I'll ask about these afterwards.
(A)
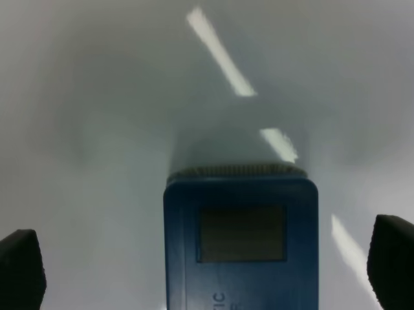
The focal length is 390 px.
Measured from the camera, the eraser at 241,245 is 13.2 cm away.
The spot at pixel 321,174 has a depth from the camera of 15.1 cm.
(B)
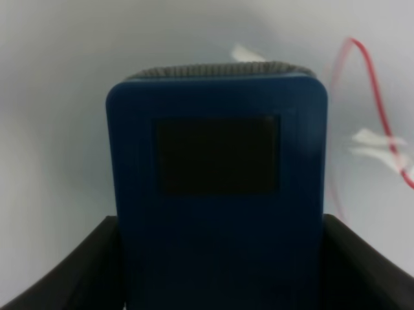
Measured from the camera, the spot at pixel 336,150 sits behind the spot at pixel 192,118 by 5.9 cm.
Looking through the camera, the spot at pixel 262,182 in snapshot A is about 13.0 cm away.
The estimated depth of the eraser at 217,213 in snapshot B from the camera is 9.8 cm.
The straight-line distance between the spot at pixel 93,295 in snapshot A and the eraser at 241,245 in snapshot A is 6.5 cm.
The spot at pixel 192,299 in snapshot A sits 13.4 cm from the camera.
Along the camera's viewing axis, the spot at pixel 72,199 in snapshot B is 16.4 cm out.
